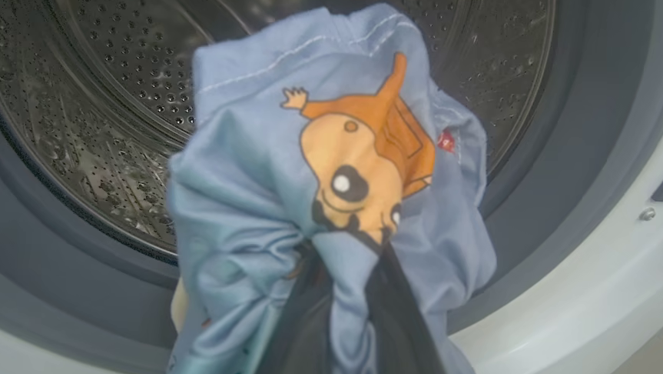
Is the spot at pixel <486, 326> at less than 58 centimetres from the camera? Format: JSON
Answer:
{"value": true}
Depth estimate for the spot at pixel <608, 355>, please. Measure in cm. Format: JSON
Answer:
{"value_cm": 26.2}
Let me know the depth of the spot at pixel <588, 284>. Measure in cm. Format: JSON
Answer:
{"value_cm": 22.4}
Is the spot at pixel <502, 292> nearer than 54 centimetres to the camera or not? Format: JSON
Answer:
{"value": true}
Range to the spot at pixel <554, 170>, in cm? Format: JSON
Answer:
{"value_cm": 20.7}
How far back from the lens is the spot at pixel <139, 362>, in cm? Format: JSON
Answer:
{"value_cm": 20.0}
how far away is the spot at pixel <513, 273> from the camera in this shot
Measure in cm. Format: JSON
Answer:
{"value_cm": 22.4}
